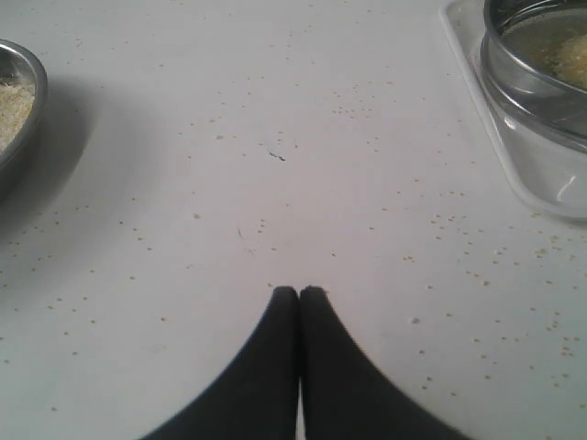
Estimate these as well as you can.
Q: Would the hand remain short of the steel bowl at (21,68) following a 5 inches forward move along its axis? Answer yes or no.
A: Yes
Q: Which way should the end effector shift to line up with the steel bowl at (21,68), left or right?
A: Pretty sure it's left.
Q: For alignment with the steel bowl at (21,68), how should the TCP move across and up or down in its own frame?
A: The gripper should go 8.6 inches to the left and 1.7 inches up.
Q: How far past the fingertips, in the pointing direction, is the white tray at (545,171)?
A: 7.3 inches more.
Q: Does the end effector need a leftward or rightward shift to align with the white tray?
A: I'm going with right.
